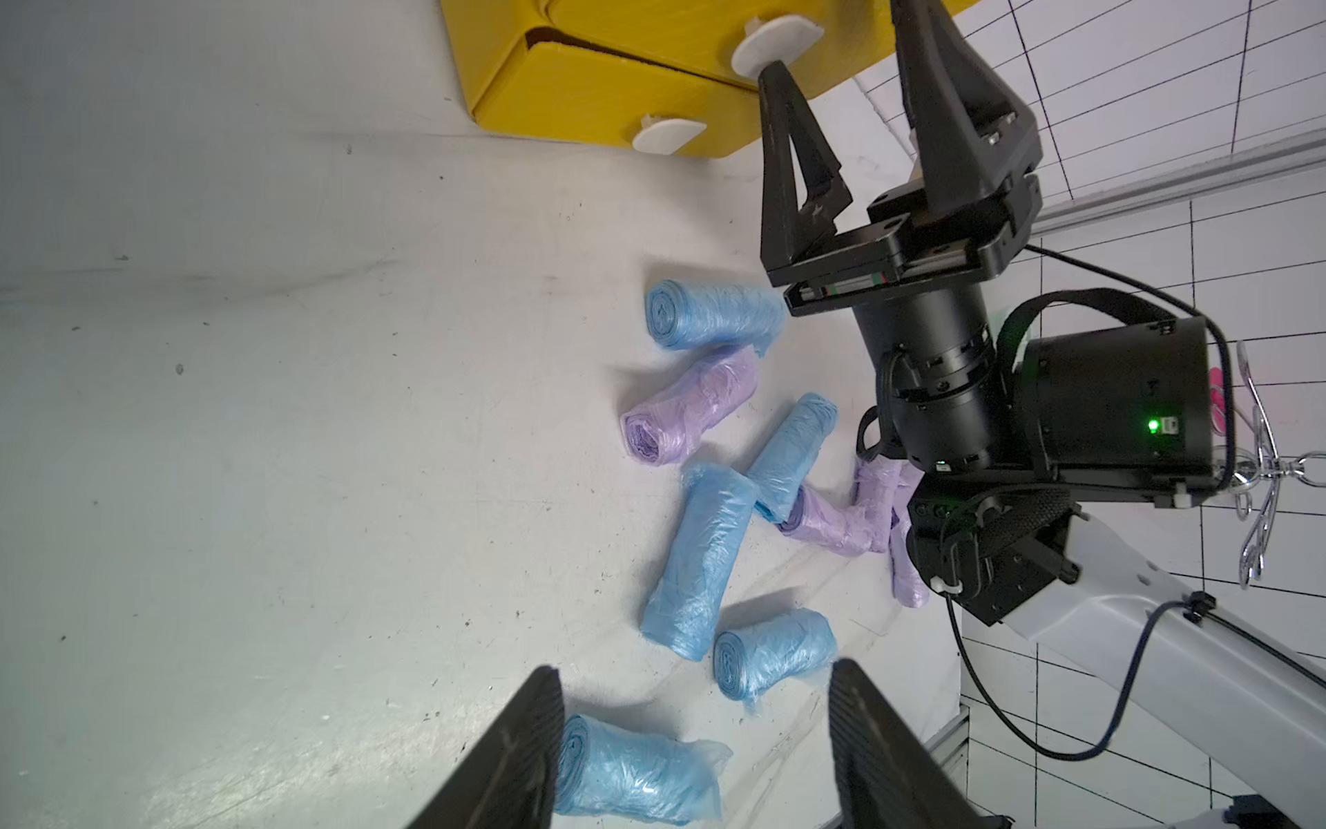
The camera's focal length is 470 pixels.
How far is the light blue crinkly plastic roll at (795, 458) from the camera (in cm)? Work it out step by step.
Real size ≈ 3.9 cm
Opposite edges: (767, 444), (811, 466)
Apparent size = √((811 − 767)² + (466 − 444)²) = 49 px
Distance = focal length × real size ÷ apparent size = 470 × 3.9 ÷ 49 = 37.4 cm
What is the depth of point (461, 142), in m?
0.22
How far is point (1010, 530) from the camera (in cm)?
23.4
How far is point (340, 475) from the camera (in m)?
0.19
